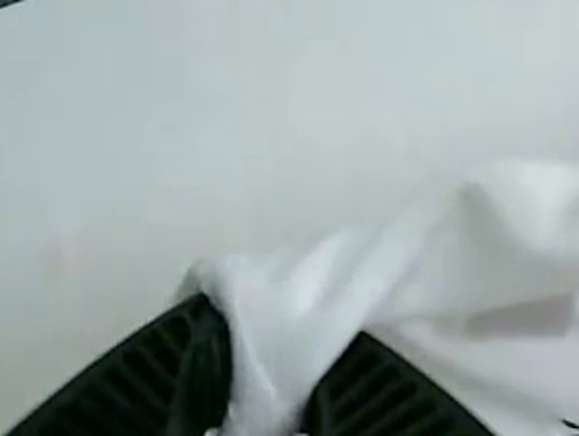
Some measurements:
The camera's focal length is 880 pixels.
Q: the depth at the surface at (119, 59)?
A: 421 millimeters
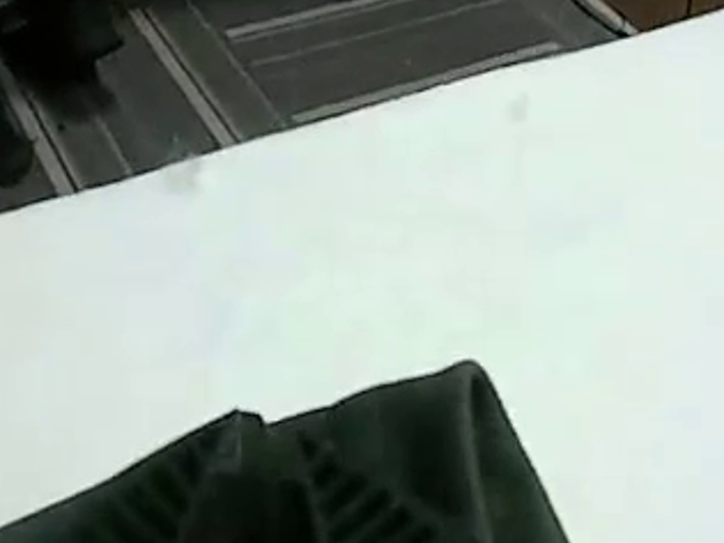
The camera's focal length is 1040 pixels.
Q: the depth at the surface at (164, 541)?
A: 106 millimeters
